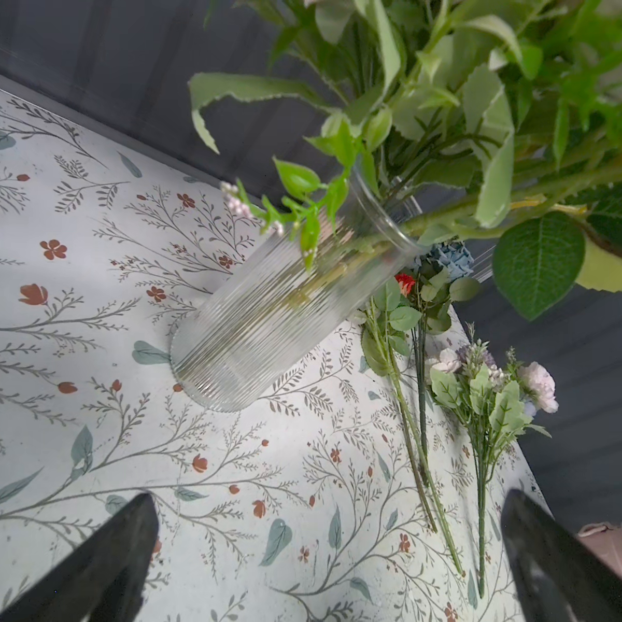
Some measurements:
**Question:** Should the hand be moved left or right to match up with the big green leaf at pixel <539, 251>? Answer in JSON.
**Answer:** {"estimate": "right"}

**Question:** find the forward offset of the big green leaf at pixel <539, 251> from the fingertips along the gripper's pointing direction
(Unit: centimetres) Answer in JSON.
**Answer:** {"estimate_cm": 6.3}

